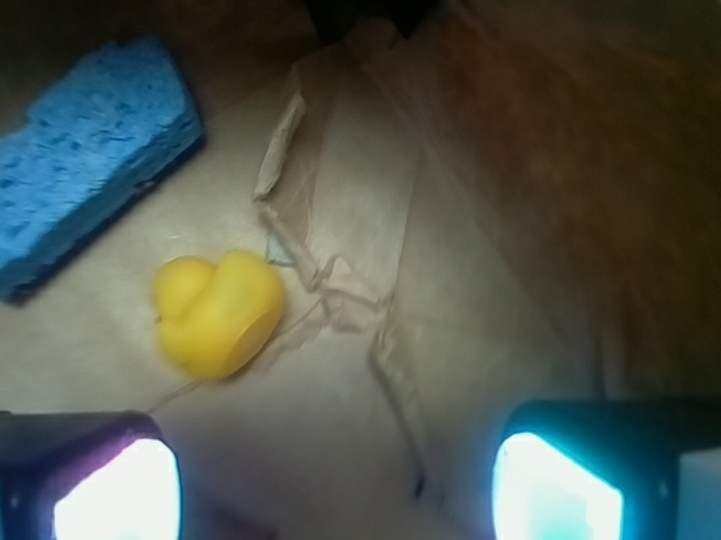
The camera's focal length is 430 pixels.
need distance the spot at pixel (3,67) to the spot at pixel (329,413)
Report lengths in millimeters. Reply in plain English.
Straight-line distance, the spot at pixel (3,67) to the spot at pixel (329,413): 122 mm.
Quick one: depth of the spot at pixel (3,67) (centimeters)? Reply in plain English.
The spot at pixel (3,67) appears at a camera distance of 9.5 cm.
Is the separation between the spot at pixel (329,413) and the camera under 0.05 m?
no
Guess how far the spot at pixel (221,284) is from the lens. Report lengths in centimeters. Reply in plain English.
Relative to the camera, the spot at pixel (221,284) sits at a depth of 9.3 cm.
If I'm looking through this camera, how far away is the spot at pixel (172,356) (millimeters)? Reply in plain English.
Measured from the camera, the spot at pixel (172,356) is 91 mm away.
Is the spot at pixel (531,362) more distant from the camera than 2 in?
yes
